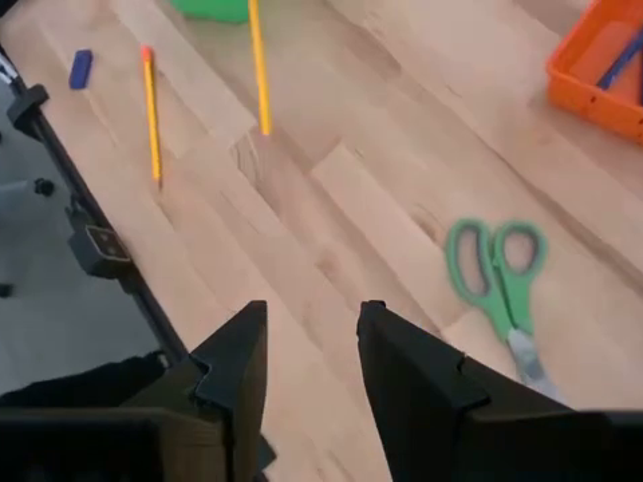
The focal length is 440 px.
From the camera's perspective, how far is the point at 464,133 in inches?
15.92

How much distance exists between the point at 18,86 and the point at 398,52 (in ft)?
1.592

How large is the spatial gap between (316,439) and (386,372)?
0.319m

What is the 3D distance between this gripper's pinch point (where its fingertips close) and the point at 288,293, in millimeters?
297

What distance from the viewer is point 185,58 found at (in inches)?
19.09

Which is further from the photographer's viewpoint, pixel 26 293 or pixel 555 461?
pixel 26 293

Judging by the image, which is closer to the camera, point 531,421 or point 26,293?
point 531,421

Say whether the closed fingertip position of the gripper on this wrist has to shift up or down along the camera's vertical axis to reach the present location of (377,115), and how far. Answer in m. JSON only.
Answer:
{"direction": "up", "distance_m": 0.139}

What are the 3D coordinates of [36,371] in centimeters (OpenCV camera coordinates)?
(-95.6, 43.9, 135.6)

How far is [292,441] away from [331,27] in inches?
15.99

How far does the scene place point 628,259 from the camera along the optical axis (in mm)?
358

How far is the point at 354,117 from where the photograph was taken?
42.8cm

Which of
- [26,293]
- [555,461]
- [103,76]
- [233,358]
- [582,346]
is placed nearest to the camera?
[555,461]

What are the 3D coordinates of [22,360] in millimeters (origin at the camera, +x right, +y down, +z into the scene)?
(-1024, 411, 1375)

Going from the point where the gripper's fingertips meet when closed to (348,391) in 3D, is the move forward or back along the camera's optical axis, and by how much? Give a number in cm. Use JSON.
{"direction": "forward", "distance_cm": 26.5}

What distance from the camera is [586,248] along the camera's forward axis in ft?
1.199

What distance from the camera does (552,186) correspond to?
1.248 feet

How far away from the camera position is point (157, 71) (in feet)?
1.605

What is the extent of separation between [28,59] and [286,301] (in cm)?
48.4

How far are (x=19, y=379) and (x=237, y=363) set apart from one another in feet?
5.576

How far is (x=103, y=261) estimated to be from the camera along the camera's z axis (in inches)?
15.58

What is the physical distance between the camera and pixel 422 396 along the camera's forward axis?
2.90 inches

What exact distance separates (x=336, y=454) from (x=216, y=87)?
385 mm

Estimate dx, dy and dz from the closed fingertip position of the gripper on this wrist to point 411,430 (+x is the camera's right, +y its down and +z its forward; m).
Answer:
(0.017, 0.014, -0.032)

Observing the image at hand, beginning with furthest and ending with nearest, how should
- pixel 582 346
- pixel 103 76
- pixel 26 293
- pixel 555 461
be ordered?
pixel 26 293
pixel 103 76
pixel 582 346
pixel 555 461

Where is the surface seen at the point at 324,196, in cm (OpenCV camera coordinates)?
(0.2, -4.3, 41.7)

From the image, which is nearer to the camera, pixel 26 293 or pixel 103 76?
pixel 103 76
